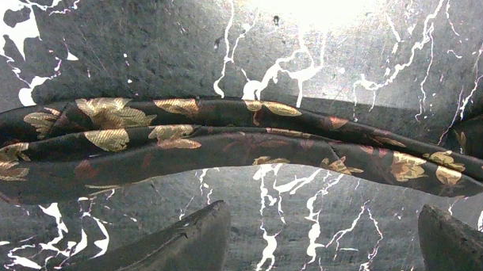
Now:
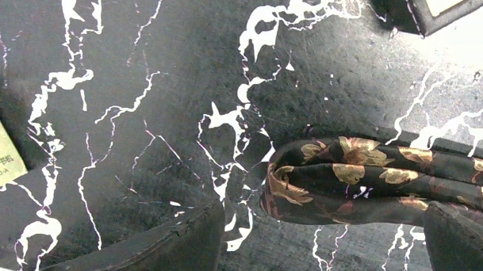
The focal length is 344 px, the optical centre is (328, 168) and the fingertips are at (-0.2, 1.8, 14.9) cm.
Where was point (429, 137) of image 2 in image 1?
[254, 92]
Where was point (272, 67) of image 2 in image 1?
[50, 62]
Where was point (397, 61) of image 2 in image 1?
[190, 24]
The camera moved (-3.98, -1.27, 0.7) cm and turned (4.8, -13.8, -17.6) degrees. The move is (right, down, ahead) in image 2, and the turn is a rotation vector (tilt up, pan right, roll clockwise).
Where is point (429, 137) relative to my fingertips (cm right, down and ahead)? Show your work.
In image 1: (254, 92)
Lens distortion: small
Corrected for the turn = (254, 92) rotated by (-4.8, 13.8, 17.6) degrees = (358, 117)
Disparity in x = 358 - 429 = -71 px
Pixels from centre = 358 - 328 = 30 px
Depth = (focal length · move right - pixels from centre · move ahead) / disparity = (344 · (-3.98) - 30 · 0.7) / (-71) = (-1369.12 - 21) / (-71) = -1390.12 / (-71) = 19.6 cm
Right of the camera = (x - centre x) · depth / focal length = (429 - 328) · 19.6 / 344 = 5.8 cm
Down from the camera = (y - centre y) · depth / focal length = (137 - 168) · 19.6 / 344 = -1.8 cm
Offset = (right, down, depth) - fingertips = (5.8, -1.8, 19.6) - (-0.2, 1.8, 14.9) = (6.0, -3.6, 4.7) cm
If I closed now, would that point be between the fingertips? no
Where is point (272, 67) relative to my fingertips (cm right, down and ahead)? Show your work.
In image 1: (50, 62)
Lens distortion: small
Corrected for the turn = (50, 62) rotated by (-4.8, 13.8, 17.6) degrees = (203, 49)
Disparity in x = 203 - 272 = -69 px
Pixels from centre = 203 - 328 = -125 px
Depth = (focal length · move right - pixels from centre · move ahead) / disparity = (344 · (-3.98) - (-125) · 0.7) / (-69) = (-1369.12 - (-87.5)) / (-69) = -1281.62 / (-69) = 18.6 cm
Right of the camera = (x - centre x) · depth / focal length = (272 - 328) · 18.6 / 344 = -3.0 cm
Down from the camera = (y - centre y) · depth / focal length = (67 - 168) · 18.6 / 344 = -5.5 cm
Offset = (right, down, depth) - fingertips = (-3.0, -5.5, 18.6) - (-0.2, 1.8, 14.9) = (-2.8, -7.3, 3.7) cm
If I closed now, would that point be between the fingertips? no
